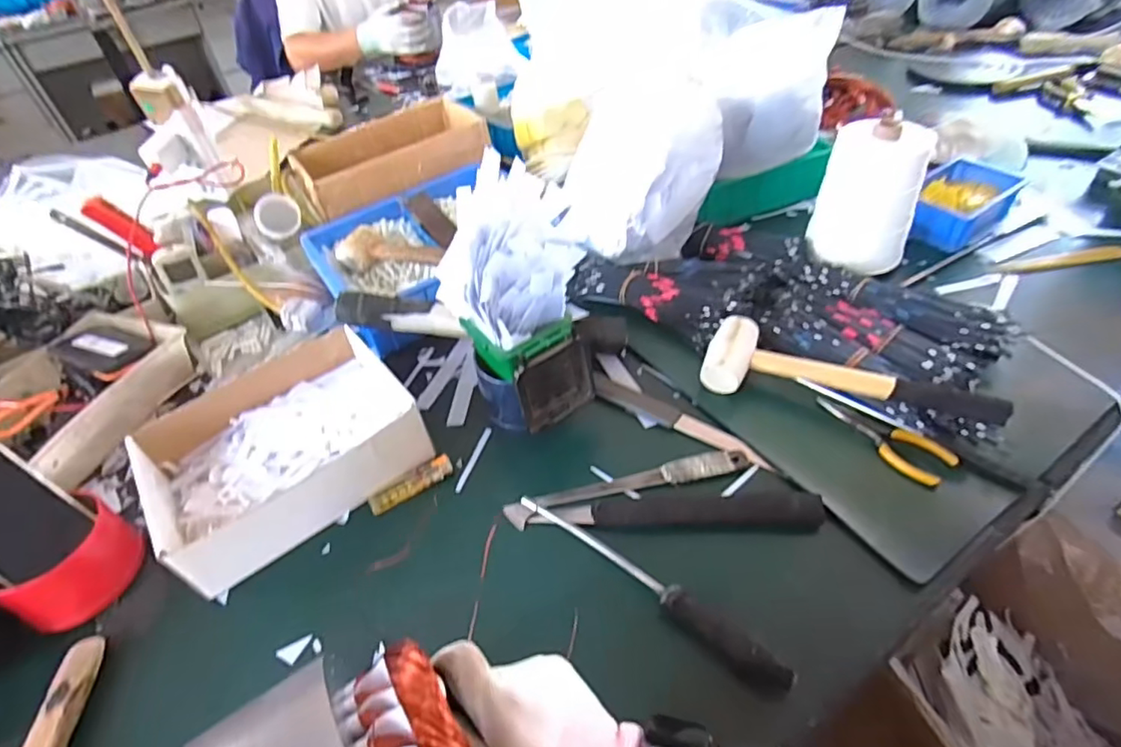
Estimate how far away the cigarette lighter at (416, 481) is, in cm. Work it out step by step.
Edge pixels: (370, 507), (451, 461)
True size across the view: about 9.2 cm
Size in pixels = sqrt((451 - 370)^2 + (507 - 461)^2) = 93 px
Focal length: about 580 px
Distance = focal length * true size / size in pixels = 580 * 9.2 / 93 = 57.4 cm
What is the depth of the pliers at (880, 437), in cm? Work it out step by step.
Edge pixels: (817, 397), (957, 467)
True size across the view: about 14.8 cm
Size in pixels = sqrt((957 - 817)^2 + (467 - 397)^2) = 157 px
Distance = focal length * true size / size in pixels = 580 * 14.8 / 157 = 54.7 cm
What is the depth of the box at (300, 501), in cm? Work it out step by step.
Edge pixels: (152, 546), (401, 385)
True size across the view: about 30.0 cm
Size in pixels = sqrt((401 - 152)^2 + (546 - 385)^2) = 297 px
Distance = focal length * true size / size in pixels = 580 * 30.0 / 297 = 58.6 cm
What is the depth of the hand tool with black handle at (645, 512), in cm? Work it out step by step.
Edge pixels: (503, 510), (826, 510)
True size across the view: about 28.2 cm
Size in pixels = 826 - 503 = 323 px
Distance = focal length * true size / size in pixels = 580 * 28.2 / 323 = 50.6 cm
